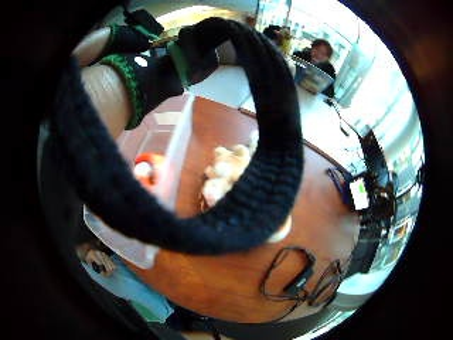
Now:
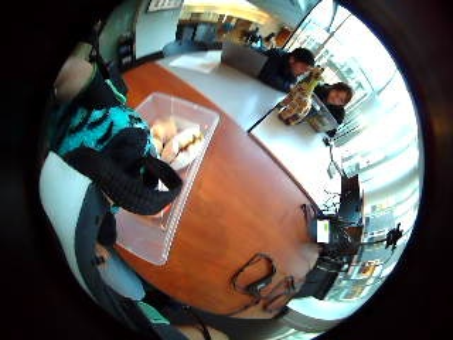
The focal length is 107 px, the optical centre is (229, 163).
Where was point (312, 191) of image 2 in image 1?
[332, 153]
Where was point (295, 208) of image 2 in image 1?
[319, 176]
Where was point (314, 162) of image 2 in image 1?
[323, 122]
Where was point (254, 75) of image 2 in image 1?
[232, 64]
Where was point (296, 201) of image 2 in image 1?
[318, 168]
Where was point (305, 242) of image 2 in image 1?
[342, 214]
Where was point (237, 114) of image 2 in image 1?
[223, 98]
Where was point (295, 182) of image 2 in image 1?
[309, 147]
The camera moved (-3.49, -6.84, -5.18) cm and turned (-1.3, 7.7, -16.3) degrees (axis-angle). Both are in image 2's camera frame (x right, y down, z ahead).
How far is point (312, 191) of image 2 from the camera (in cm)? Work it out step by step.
In image 1: (332, 153)
Lens distortion: too large to triangulate
Estimated depth ~ 39.7 cm
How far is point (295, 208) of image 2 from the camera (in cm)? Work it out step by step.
In image 1: (319, 176)
Lens distortion: too large to triangulate
Estimated depth ~ 36.0 cm
